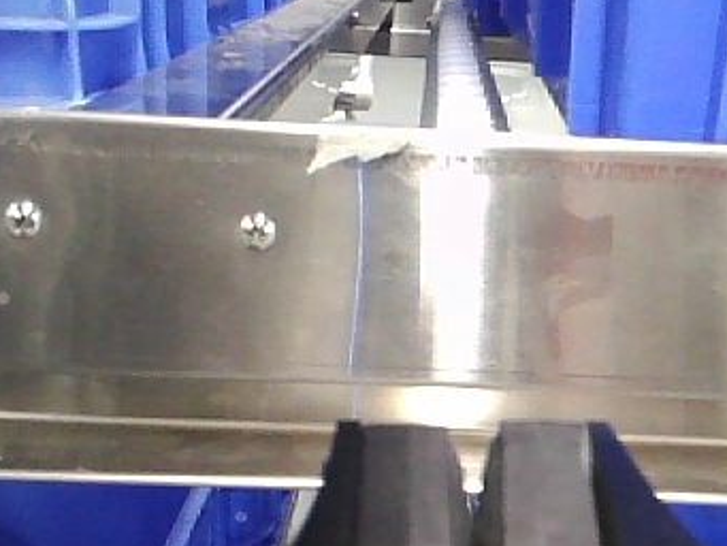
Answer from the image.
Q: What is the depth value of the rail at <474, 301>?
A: Estimated at 10.5 inches.
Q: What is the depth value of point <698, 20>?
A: Estimated at 10.5 inches.
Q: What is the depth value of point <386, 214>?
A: Estimated at 10.2 inches.
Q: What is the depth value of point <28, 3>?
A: Estimated at 12.4 inches.
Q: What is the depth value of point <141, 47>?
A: Estimated at 14.0 inches.
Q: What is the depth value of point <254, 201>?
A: Estimated at 10.3 inches.
